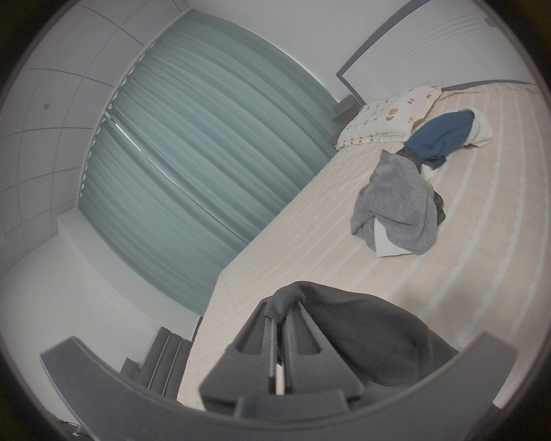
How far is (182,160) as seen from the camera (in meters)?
1.242

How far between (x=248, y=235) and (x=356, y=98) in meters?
1.630

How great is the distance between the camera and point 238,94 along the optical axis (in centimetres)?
107.8

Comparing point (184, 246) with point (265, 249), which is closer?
point (265, 249)

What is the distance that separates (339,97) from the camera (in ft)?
3.550

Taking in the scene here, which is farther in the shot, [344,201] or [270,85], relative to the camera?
[270,85]

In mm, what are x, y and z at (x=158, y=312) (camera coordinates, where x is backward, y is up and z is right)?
(-1573, -1303, -1671)

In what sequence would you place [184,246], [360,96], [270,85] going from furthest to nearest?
[184,246] > [270,85] > [360,96]

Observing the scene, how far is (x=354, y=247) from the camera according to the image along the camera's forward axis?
0.368 m

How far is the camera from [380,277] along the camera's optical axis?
0.840 ft

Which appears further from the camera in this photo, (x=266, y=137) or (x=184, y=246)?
(x=184, y=246)

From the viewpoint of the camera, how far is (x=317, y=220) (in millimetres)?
627

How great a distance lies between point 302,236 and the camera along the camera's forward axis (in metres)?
0.645

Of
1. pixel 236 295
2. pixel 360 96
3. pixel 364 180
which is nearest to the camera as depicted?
pixel 364 180

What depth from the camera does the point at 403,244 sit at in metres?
0.220

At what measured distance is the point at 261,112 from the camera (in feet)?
3.781

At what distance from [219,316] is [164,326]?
1.753m

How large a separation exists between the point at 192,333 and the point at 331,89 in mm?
3514

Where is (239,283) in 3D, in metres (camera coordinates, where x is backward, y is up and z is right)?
(-0.812, -0.364, -0.207)

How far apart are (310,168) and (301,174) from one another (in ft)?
0.338

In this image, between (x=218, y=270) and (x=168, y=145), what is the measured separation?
1476mm

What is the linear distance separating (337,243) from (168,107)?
183.2cm

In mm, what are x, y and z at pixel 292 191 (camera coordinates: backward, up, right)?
(-1413, 287, 169)
